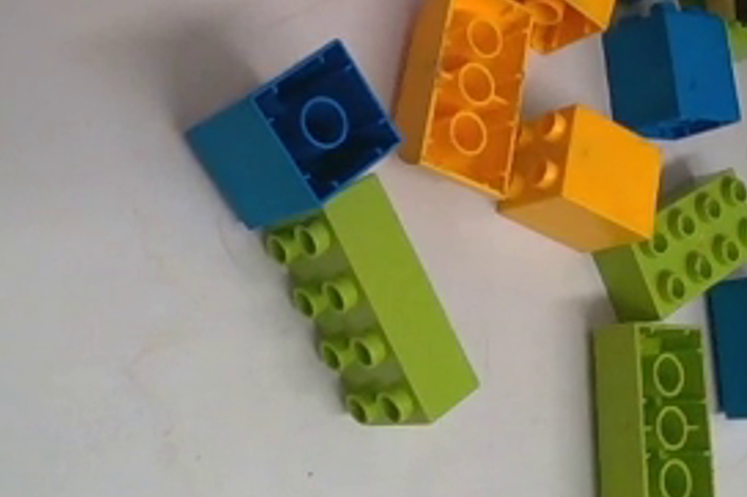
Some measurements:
Question: Please tell me whether the blue square brick at (671, 78) or the lime long brick at (361, 284) is farther from the camera. Answer in JSON.
Answer: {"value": "blue square brick"}

Question: Please tell me whether the yellow-orange brick at (586, 174) or the blue lego at (286, 146) is farther from the camera. Answer in JSON.
Answer: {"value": "yellow-orange brick"}

Question: Before the grasp: does the yellow-orange brick at (586, 174) fit within a 30mm grip aperture? Answer in JSON.
Answer: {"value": false}

Question: If you measured the lime long brick at (361, 284) with a tape, what would you get along its longest side? Answer in mm. Answer in JSON.
Answer: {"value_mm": 59}

Question: Judging by the image, how wide do you think the blue lego at (286, 146) is? Answer in mm. Answer in JSON.
Answer: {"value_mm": 31}

Question: How long is the blue lego at (286, 146) at its longest point? Answer in mm. Answer in JSON.
Answer: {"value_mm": 47}

